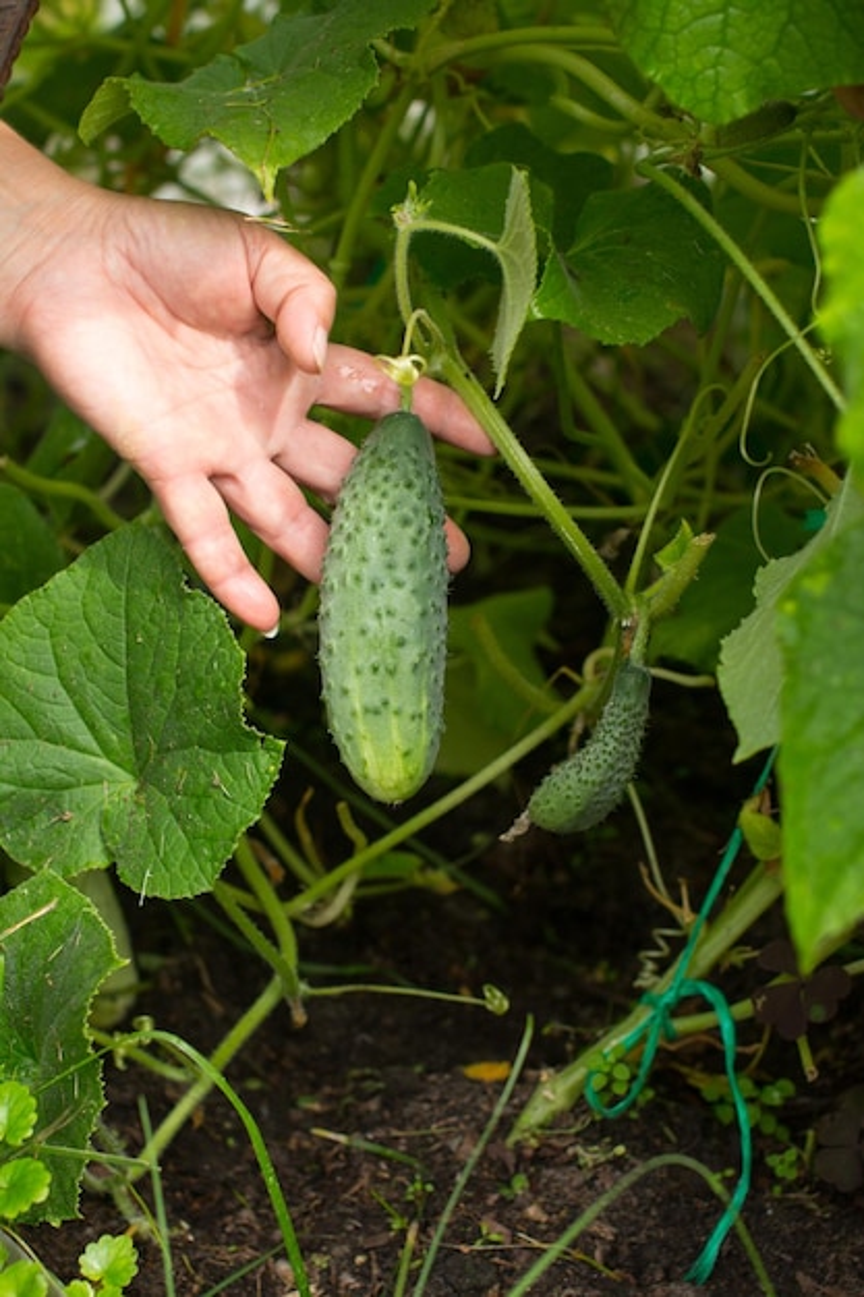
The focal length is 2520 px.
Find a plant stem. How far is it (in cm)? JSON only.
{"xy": [440, 804], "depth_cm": 75.6}
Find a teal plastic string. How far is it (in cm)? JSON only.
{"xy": [668, 1030], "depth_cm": 74.2}
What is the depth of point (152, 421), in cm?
71.6
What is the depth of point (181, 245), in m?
0.710
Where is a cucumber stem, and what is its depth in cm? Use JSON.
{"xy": [535, 485], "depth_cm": 67.7}
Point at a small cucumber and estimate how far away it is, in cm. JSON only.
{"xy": [386, 614], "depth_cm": 65.5}
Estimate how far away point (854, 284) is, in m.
0.477
